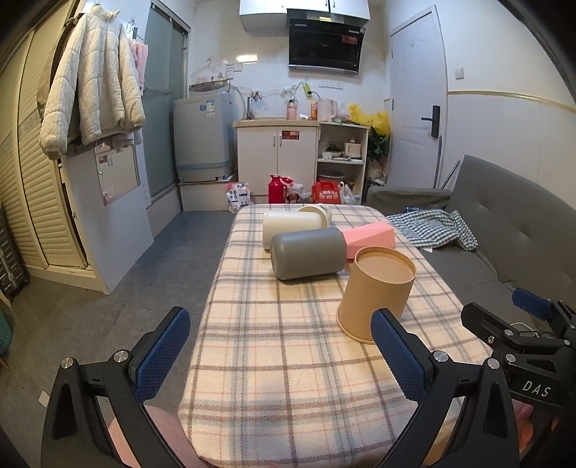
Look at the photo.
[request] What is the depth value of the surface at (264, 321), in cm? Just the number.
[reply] 26.3
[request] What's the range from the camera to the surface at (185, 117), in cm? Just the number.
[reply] 154.1
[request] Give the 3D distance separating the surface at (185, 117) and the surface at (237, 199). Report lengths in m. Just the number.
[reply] 0.886
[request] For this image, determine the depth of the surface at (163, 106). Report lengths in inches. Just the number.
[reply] 55.5
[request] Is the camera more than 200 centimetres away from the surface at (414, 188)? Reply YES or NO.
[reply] NO
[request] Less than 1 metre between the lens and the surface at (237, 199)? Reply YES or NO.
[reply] NO
